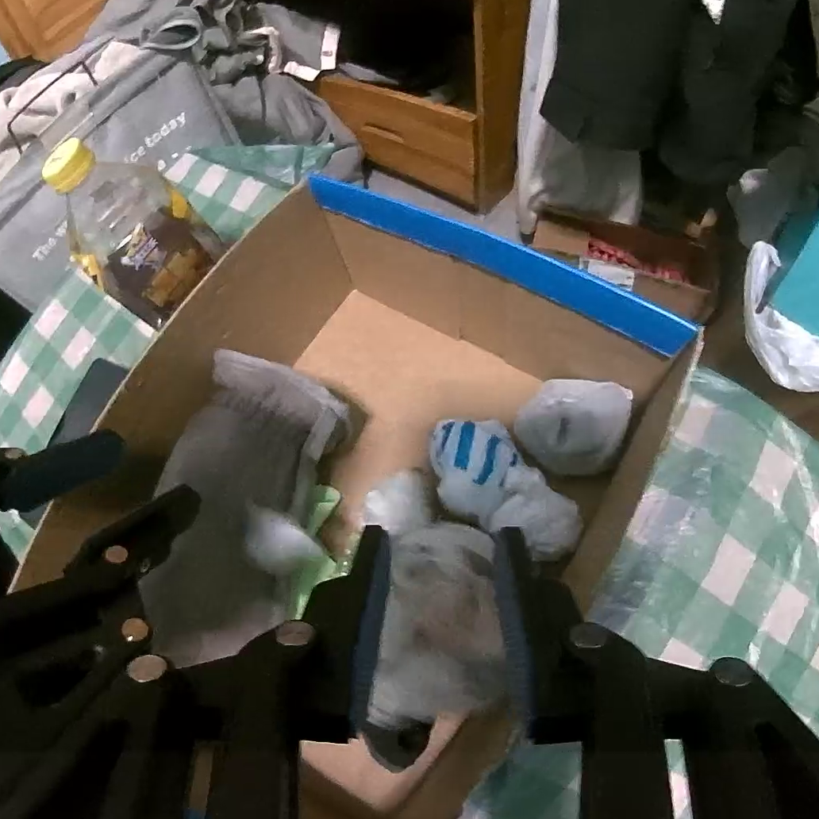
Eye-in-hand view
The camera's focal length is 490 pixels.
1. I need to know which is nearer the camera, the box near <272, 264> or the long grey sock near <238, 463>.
The long grey sock
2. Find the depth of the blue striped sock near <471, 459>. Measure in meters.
0.235 meters
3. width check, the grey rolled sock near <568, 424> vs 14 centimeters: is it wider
No
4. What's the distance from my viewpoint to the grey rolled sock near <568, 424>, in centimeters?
24.2 centimeters
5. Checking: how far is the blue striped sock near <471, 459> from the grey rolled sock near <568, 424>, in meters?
0.053 meters
